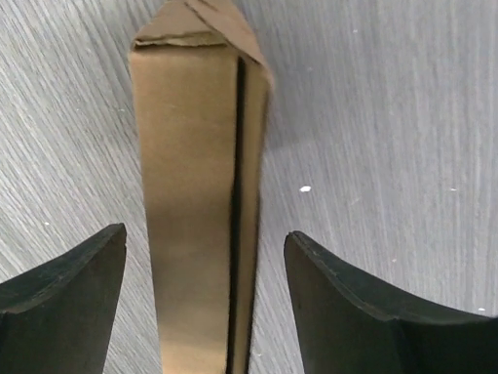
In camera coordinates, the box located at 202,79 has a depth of 0.08 m.
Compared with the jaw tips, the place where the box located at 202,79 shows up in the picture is higher.
